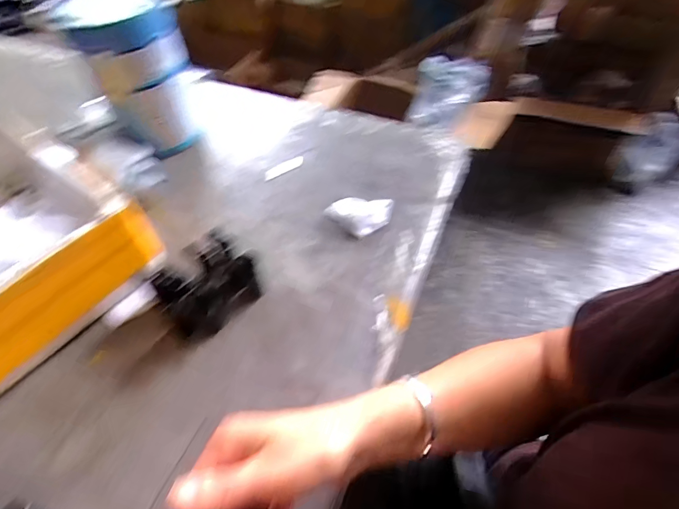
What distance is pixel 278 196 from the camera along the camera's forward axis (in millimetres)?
534

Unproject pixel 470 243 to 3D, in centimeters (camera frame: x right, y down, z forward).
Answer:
(48.9, -4.0, 149.1)

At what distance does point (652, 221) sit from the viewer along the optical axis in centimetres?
149.4

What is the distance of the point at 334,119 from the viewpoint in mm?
640

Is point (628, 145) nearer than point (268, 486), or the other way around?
point (268, 486)

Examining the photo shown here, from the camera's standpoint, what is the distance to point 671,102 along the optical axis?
157.0cm

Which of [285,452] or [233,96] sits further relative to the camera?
[233,96]

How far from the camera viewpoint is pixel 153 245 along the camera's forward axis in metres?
0.433

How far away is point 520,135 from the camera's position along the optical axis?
138.9cm

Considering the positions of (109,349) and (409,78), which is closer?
(109,349)

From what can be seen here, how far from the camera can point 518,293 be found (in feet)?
4.377

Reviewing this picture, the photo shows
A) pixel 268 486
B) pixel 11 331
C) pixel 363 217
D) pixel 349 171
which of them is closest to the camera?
pixel 268 486

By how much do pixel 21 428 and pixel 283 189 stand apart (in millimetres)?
371

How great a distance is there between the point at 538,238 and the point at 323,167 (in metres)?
1.176

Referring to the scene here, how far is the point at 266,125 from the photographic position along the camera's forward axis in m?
0.773

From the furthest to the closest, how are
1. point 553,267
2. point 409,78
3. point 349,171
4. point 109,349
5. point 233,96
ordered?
point 409,78 → point 553,267 → point 233,96 → point 349,171 → point 109,349

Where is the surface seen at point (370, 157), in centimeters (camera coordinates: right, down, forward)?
(4.5, -14.1, 58.4)

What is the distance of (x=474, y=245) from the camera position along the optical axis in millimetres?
1482

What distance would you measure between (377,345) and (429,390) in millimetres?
98

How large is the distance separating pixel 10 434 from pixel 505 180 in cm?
150.7

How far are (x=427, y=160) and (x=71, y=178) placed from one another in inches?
17.35

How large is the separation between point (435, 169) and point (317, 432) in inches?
16.32

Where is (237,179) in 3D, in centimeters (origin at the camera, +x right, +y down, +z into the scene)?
(-14.3, -10.5, 56.1)
